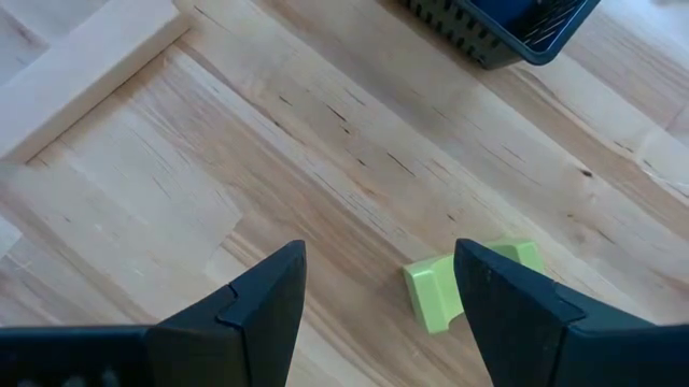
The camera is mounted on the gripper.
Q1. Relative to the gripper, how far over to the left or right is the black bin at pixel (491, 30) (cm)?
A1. 5.0 centimetres to the right

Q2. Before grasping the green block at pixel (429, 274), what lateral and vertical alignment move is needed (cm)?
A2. 2.7 centimetres to the right, 3.7 centimetres down

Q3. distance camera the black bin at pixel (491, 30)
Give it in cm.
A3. about 14.8 centimetres

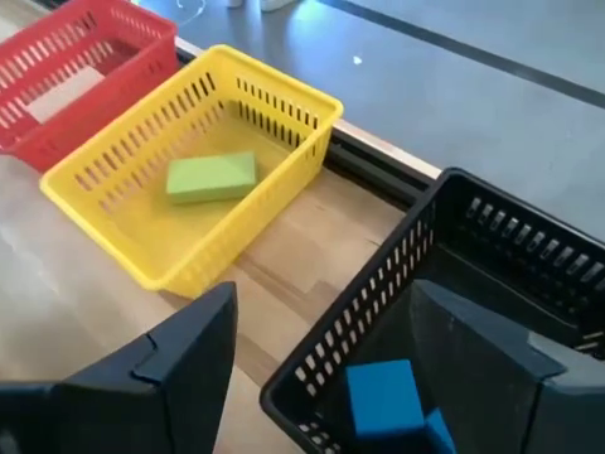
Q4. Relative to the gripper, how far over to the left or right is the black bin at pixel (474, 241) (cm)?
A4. 9.5 centimetres to the right

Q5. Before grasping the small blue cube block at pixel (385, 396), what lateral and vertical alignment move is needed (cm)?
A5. 3.3 centimetres to the right, 7.9 centimetres down

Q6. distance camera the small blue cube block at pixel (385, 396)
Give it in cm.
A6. about 18.3 centimetres

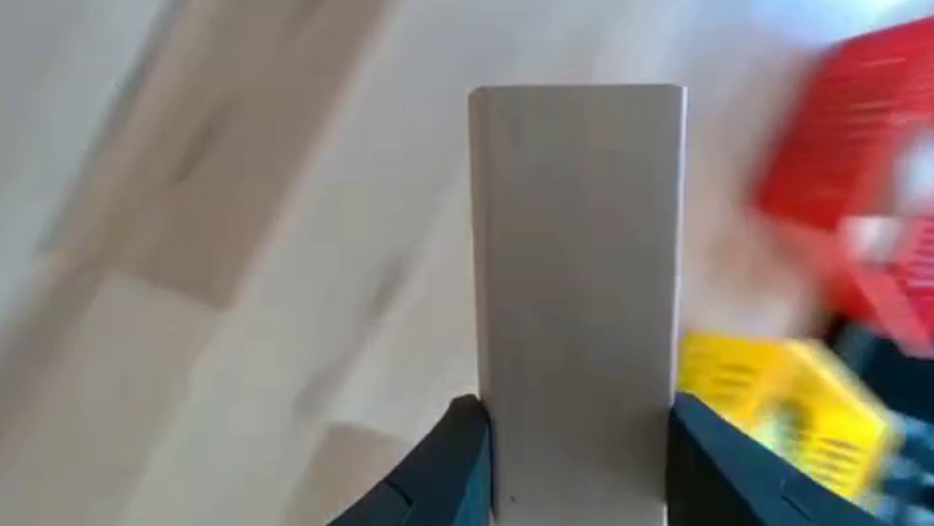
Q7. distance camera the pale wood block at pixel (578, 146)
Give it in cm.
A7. about 8.4 centimetres

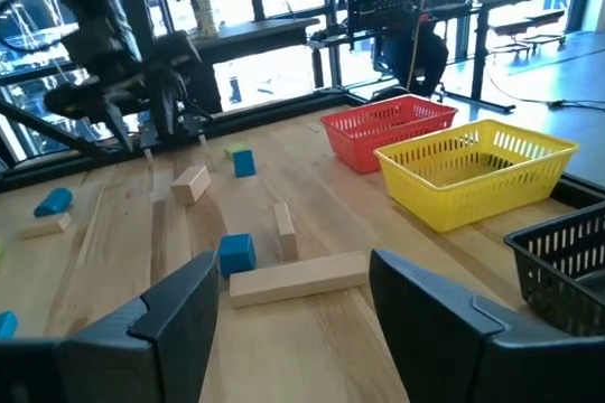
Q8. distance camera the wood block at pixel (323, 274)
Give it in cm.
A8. about 30.8 centimetres

